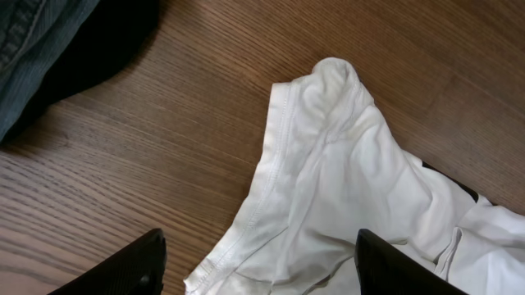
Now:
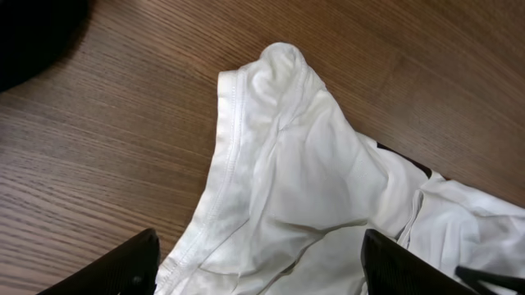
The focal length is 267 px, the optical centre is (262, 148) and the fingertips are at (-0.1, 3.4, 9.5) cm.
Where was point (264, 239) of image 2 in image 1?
[300, 249]
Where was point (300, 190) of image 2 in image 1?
[341, 204]
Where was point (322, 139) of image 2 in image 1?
[367, 155]
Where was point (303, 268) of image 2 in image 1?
[337, 282]
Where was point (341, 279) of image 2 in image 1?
out of view
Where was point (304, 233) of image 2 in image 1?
[341, 247]
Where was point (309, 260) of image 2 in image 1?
[344, 275]
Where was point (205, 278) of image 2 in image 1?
[240, 282]
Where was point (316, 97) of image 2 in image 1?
[364, 113]
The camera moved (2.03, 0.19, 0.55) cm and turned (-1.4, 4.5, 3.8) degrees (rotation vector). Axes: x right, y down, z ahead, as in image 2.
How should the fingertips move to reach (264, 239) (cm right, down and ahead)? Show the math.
Same point in image 1: (300, 249)
Lens distortion: small
Corrected for the turn = (300, 249) rotated by (1.4, -4.5, -3.8) degrees = (285, 239)
Disparity in x = 285 - 264 = 21 px
Pixels from centre = 285 - 262 = 23 px
Depth = (focal length * move right - pixels from centre * move ahead) / disparity = (267 * 2.03 - 23 * 0.55) / 21 = (542.01 - 12.65) / 21 = 529.36 / 21 = 25.2 cm
Right of the camera = (x - centre x) * depth / focal length = (264 - 262) * 25.2 / 267 = 0.2 cm
Down from the camera = (y - centre y) * depth / focal length = (239 - 148) * 25.2 / 267 = 8.6 cm
From the fingertips = (right, down, depth) - fingertips = (0.2, 8.6, 25.2) - (-0.1, 3.4, 9.5) = (0.3, 5.2, 15.7) cm
Between the fingers? no
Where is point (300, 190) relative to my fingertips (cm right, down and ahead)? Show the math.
Same point in image 1: (341, 204)
Lens distortion: small
Corrected for the turn = (341, 204) rotated by (1.4, -4.5, -3.8) degrees = (322, 192)
Disparity in x = 322 - 300 = 22 px
Pixels from centre = 322 - 262 = 60 px
Depth = (focal length * move right - pixels from centre * move ahead) / disparity = (267 * 2.03 - 60 * 0.55) / 22 = (542.01 - 33) / 22 = 509.01 / 22 = 23.1 cm
Right of the camera = (x - centre x) * depth / focal length = (300 - 262) * 23.1 / 267 = 3.3 cm
Down from the camera = (y - centre y) * depth / focal length = (190 - 148) * 23.1 / 267 = 3.6 cm
From the fingertips = (right, down, depth) - fingertips = (3.3, 3.6, 23.1) - (-0.1, 3.4, 9.5) = (3.4, 0.2, 13.6) cm
Between the fingers? no
